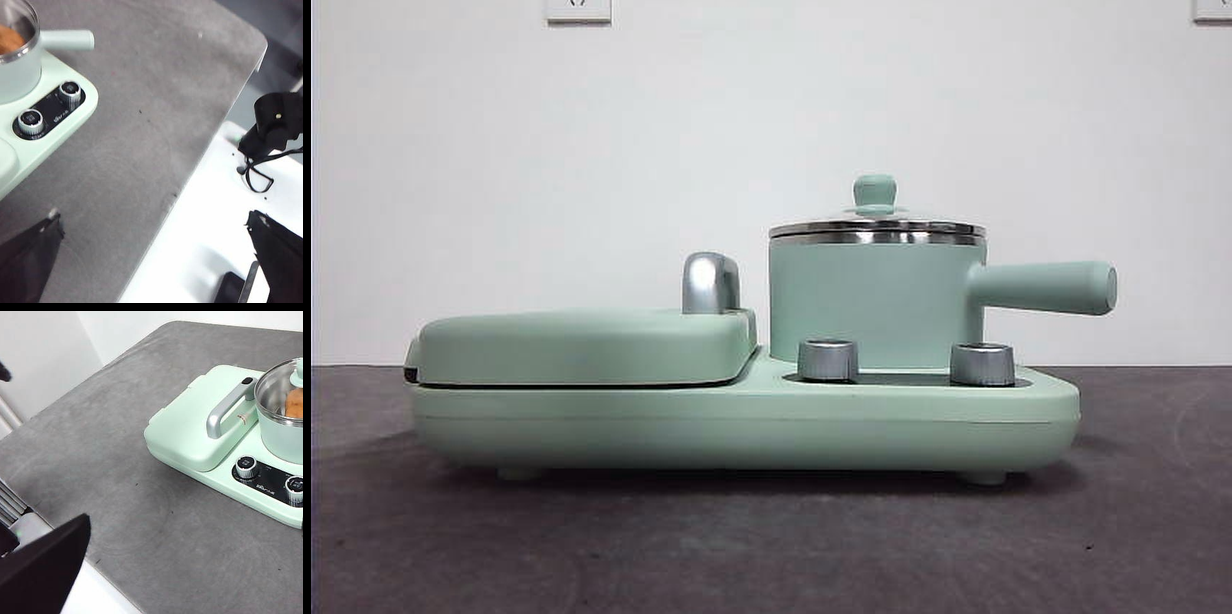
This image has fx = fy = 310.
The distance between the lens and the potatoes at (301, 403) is 0.447 m.
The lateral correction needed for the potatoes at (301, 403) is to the right.
